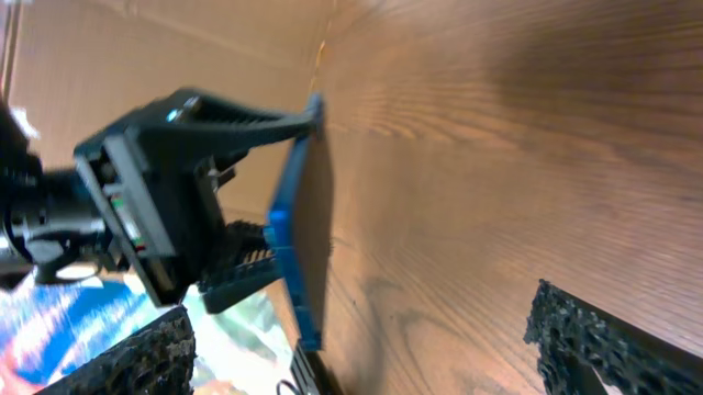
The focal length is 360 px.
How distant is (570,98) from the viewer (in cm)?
28.4

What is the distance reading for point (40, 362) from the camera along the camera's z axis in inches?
33.05

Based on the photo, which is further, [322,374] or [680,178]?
[322,374]

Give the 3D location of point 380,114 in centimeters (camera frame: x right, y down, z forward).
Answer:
(5.2, -12.9, 57.1)

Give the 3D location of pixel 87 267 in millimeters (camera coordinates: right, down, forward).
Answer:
(-131, 36, 177)

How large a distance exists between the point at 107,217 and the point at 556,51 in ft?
1.149

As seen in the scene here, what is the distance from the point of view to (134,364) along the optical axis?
71mm

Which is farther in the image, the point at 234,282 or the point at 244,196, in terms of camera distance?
the point at 244,196

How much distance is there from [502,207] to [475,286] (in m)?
0.078

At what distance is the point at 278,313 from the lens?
0.841 metres

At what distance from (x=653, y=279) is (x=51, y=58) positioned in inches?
38.60

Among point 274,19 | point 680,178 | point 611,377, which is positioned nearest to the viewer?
point 611,377

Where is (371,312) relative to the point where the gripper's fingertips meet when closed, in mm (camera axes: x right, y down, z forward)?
(32, 123, 387)

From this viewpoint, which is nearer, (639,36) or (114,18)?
(639,36)

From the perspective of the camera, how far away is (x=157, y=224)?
0.164m

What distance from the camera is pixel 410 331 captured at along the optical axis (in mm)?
404

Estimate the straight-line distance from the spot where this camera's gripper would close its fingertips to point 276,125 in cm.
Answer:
10.7

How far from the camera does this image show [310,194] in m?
0.166

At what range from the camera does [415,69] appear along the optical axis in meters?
0.503

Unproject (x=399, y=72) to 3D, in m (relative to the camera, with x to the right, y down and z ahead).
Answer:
(0.078, -0.187, 0.543)

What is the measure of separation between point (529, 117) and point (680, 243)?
5.92 inches

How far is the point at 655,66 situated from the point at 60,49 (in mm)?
941

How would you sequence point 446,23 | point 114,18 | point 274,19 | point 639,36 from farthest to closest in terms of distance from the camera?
point 274,19 > point 114,18 > point 446,23 > point 639,36

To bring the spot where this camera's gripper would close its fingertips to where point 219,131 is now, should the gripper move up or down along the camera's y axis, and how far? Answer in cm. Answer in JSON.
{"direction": "up", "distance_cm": 6.4}

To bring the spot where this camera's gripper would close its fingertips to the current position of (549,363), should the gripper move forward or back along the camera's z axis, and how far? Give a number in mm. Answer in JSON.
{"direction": "back", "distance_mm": 21}

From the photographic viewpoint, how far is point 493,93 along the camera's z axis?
0.362m

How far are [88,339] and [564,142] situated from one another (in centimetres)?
107.9
